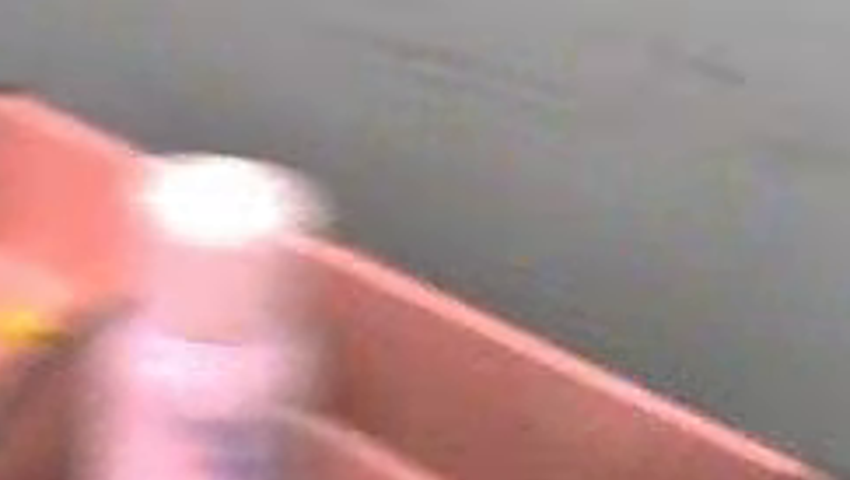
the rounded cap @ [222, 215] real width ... 3.0 centimetres
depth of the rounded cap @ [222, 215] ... 26.7 centimetres
